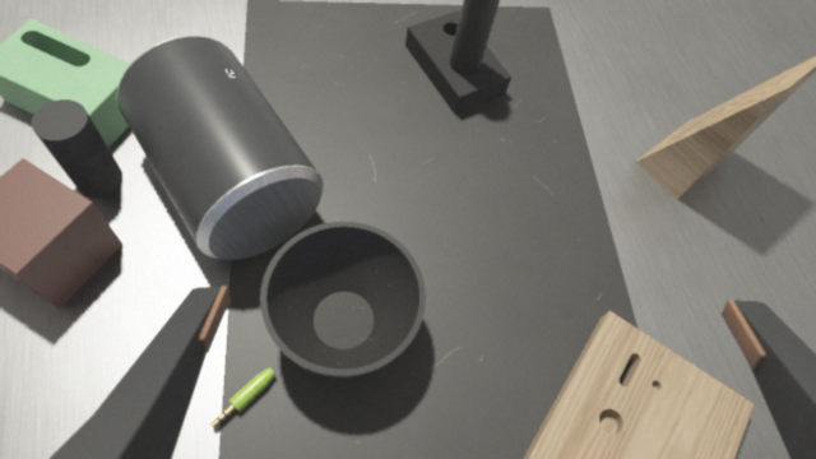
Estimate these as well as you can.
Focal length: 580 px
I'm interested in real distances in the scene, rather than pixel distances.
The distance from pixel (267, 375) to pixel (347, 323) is 51 millimetres.
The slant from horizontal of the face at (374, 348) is 54 deg.
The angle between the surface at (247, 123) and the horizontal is 21 deg.
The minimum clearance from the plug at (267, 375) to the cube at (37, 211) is 107 millimetres.
